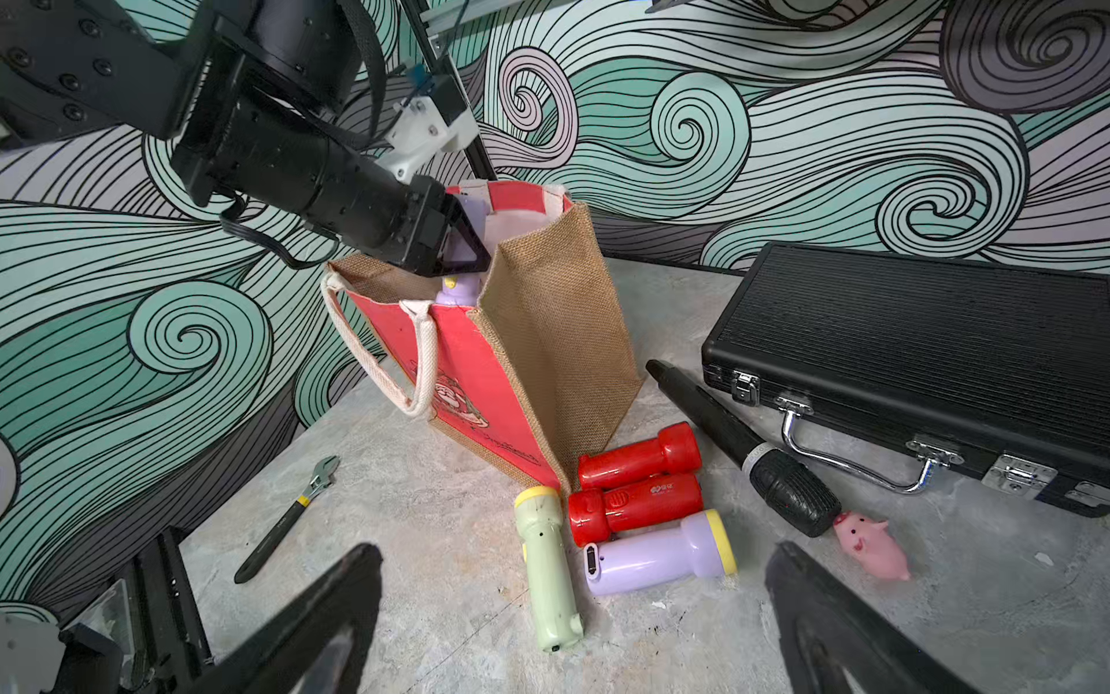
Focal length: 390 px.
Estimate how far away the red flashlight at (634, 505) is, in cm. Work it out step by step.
Actual size ≈ 12.3 cm
Edge pixels: (569, 521), (700, 490)
Size in the image = sqrt((700 - 569)^2 + (521 - 490)^2) = 135 px
Depth = focal length * actual size / size in the image = 390 * 12.3 / 135 = 35.5 cm
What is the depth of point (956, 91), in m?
0.364
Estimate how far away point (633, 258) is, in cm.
72.7
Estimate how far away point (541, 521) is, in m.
0.368
